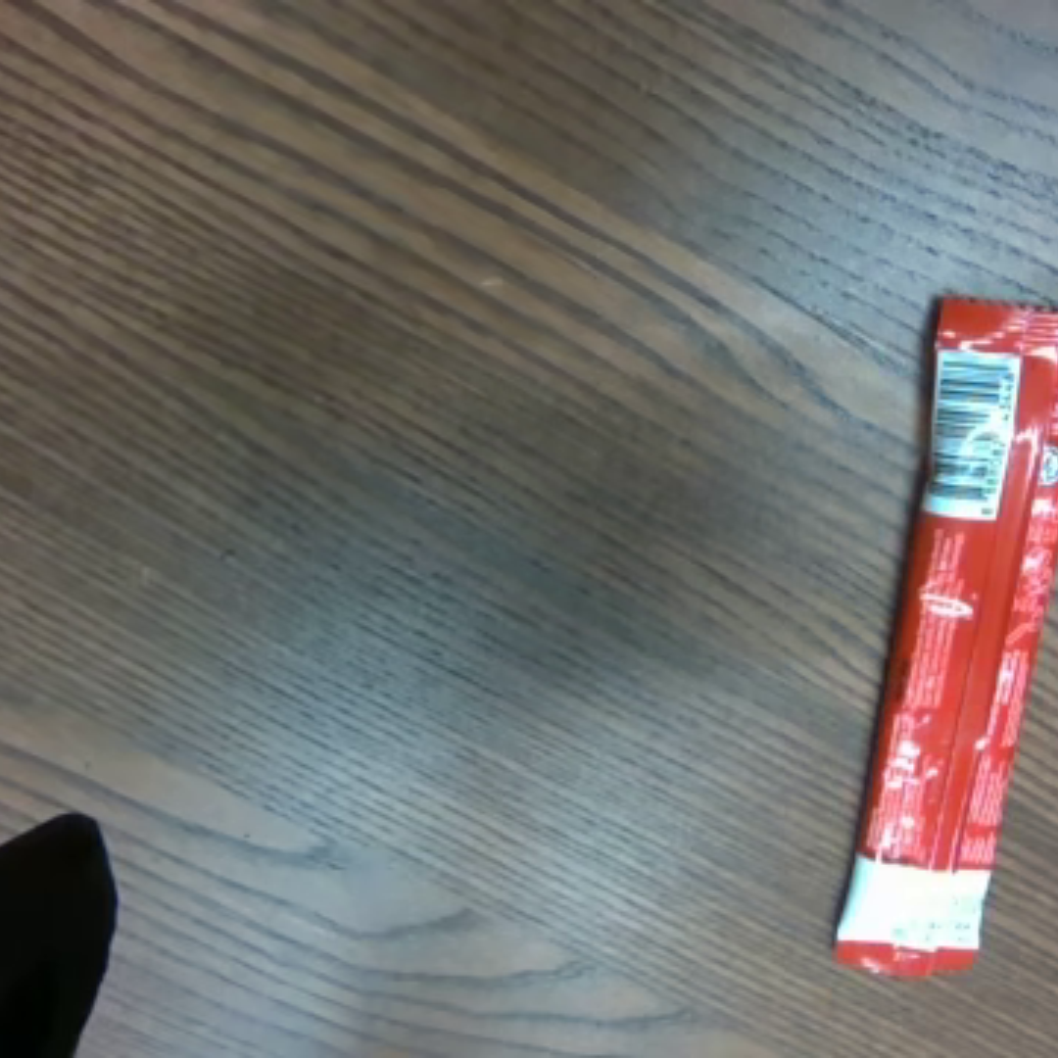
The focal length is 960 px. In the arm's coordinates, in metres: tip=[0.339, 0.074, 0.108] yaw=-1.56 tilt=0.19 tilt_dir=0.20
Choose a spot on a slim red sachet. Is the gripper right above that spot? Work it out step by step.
Slim red sachet: pixel (1024, 357)
Where the gripper would land: (617, 542)
Error right in the picture ≈ 0.080 m
Error up in the picture ≈ 0.041 m
Picture right, in the arm's axes = (cos(yaw), sin(yaw)) = (cos(-1.56), sin(-1.56)) = (0.011, -1.000)
Picture up, in the arm's axes = (-sin(yaw), cos(yaw)) = (1.000, 0.011)
Move = error right * picture right + error up * picture up = 0.080 * (0.011, -1.000) + 0.041 * (1.000, 0.011) = (0.042, -0.080) m
Goal = tip + move = (0.339, 0.074) + (0.042, -0.080) = (0.381, -0.006) m
Distance to move = sqrt(0.042^2 + (-0.080)^2) = 0.090 m
Lined up (within 0.02 m)? 0.090 >= 0.02, so no
